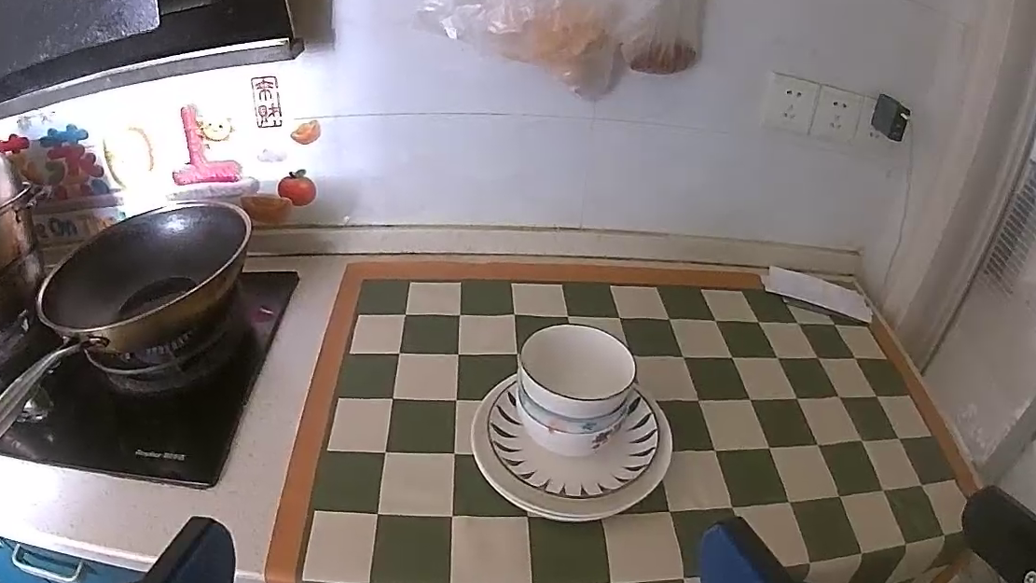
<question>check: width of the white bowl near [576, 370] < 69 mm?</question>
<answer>No.</answer>
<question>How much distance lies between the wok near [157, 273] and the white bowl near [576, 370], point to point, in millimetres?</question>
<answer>I'd say 594 mm.</answer>
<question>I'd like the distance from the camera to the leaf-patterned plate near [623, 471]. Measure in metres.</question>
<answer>0.547 m.</answer>
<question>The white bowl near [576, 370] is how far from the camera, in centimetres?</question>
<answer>Close to 54.1 cm.</answer>
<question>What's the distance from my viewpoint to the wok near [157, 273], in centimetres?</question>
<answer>The camera is 73.2 cm from the wok near [157, 273].</answer>
